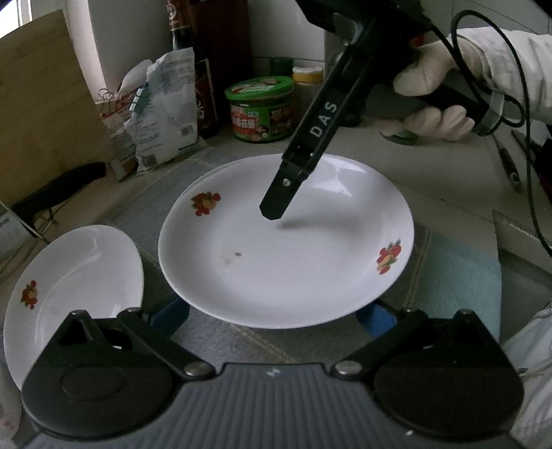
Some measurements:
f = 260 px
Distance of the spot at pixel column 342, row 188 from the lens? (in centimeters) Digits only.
20.9
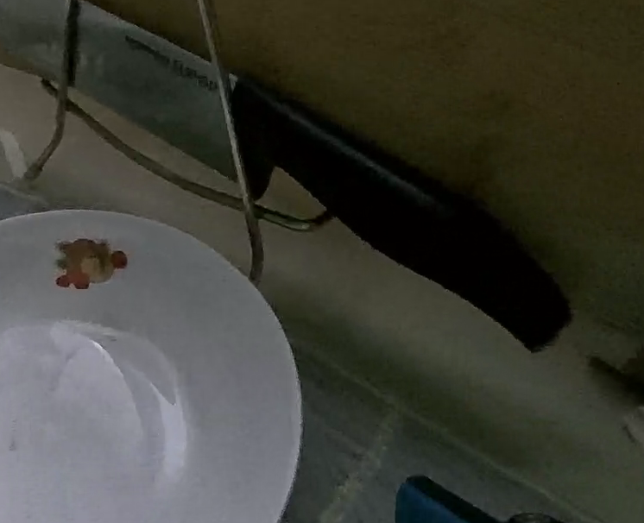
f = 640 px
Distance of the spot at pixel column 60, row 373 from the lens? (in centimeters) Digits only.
22.0
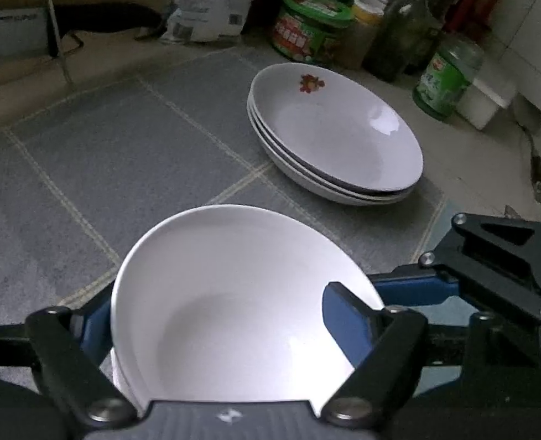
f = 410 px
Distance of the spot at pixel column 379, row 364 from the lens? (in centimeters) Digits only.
7.7
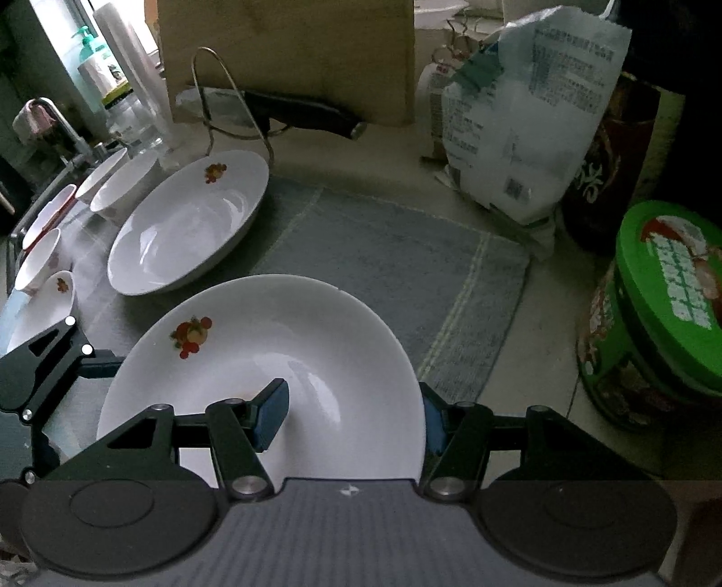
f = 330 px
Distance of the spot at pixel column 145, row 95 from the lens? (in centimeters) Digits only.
36.9
